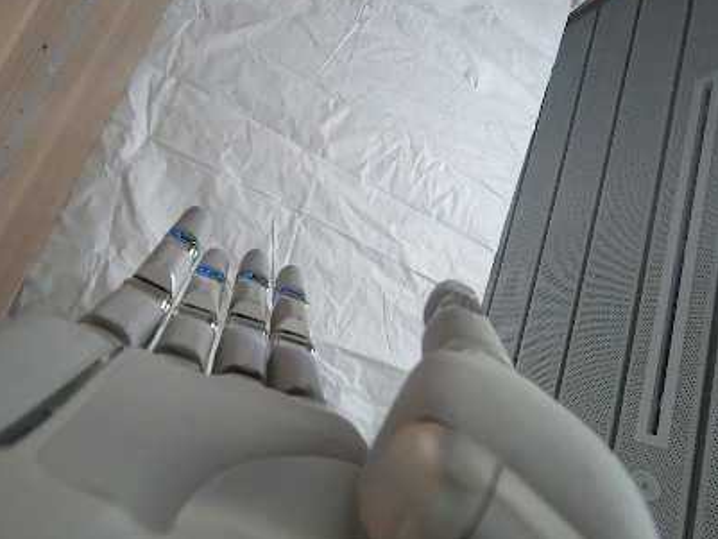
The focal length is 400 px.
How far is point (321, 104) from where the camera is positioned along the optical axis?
0.791 metres

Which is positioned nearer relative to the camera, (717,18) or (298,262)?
(298,262)

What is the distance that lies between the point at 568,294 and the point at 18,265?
176.2 cm

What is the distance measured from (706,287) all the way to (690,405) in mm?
334

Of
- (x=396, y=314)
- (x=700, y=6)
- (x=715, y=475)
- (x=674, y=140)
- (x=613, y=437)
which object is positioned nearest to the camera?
(x=396, y=314)

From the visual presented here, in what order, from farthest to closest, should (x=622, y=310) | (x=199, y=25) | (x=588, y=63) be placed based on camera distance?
(x=588, y=63), (x=622, y=310), (x=199, y=25)

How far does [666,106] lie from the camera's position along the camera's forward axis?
1725 mm

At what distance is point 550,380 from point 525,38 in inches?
42.85

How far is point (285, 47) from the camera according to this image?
76.2 centimetres

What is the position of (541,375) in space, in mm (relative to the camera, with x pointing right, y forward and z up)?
(681, 1632, -377)

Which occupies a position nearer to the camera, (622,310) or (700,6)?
(622,310)

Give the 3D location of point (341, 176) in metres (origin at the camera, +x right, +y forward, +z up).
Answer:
(-0.042, 0.802, 0.172)

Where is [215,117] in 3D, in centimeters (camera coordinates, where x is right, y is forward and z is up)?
(-25.8, 68.4, 25.1)

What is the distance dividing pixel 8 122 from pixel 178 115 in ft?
1.198

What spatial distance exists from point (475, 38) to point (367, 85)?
1.099 ft

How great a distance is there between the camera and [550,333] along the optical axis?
1678 mm

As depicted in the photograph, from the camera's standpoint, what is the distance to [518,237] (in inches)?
80.40

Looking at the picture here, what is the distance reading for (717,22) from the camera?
1722mm

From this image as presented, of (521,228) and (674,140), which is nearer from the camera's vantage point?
(674,140)

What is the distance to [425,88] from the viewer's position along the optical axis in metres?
0.922

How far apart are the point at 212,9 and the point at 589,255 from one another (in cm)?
157.1

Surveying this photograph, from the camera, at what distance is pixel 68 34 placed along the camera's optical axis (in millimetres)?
355

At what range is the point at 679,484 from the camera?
1.177 meters
